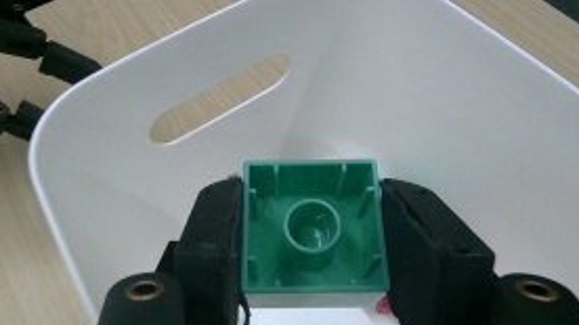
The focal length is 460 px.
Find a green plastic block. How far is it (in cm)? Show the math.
Position in the image: (313, 261)
Endpoints: (314, 160), (314, 305)
Size in pixels = 305 - 160 = 145 px
Physical size ≈ 3.2 cm
Distance = focal length · physical size / size in pixels = 460 · 3.2 / 145 = 10.2 cm
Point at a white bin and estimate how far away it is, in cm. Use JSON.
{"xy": [410, 91], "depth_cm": 24.0}
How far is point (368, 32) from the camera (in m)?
0.235
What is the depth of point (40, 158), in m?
0.163
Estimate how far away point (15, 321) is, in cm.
27.9
